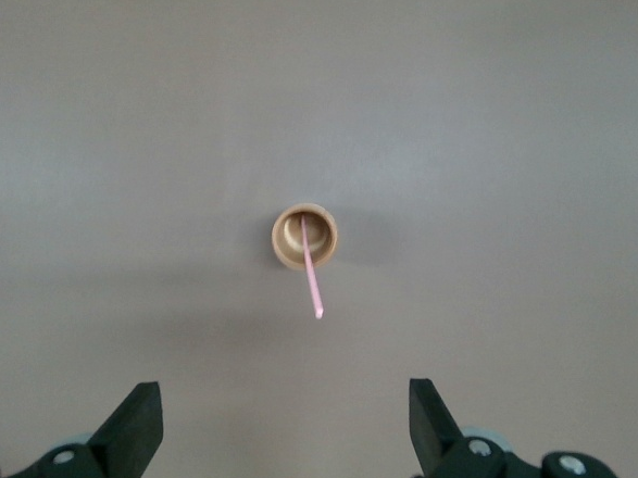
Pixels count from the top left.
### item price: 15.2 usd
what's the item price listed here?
the item price is 15.2 usd.

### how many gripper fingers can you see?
two fingers

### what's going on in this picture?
a small tan cup with a pink stick leaning in it sits on a plain greyish surface, with two dark gripper fingers at the bottom edge.

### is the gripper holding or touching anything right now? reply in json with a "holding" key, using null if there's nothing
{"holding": null}

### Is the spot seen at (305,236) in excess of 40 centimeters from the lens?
Yep.

